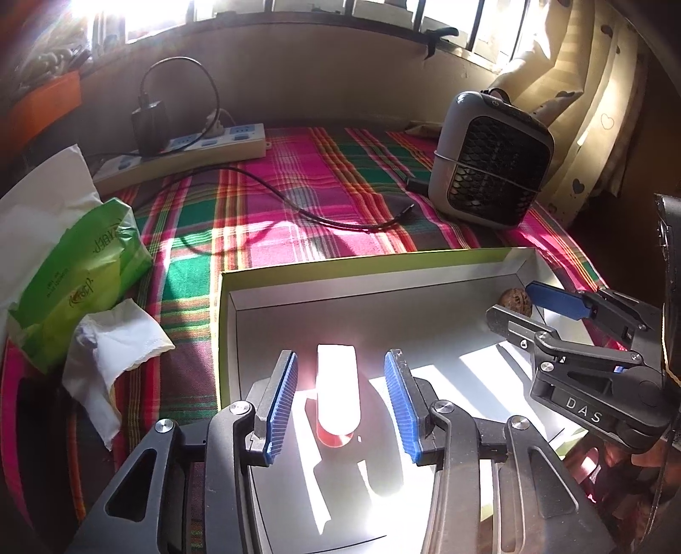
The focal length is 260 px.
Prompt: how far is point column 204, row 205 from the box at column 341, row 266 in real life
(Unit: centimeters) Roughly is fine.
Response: 16 cm.

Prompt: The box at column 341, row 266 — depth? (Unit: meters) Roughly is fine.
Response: 0.14 m.

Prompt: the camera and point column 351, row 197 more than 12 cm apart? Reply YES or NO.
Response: YES.

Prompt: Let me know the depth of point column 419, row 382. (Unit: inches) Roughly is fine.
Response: 4 in.

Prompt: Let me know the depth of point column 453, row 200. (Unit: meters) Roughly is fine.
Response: 0.22 m.

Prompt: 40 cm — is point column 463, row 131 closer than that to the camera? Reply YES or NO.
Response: YES.

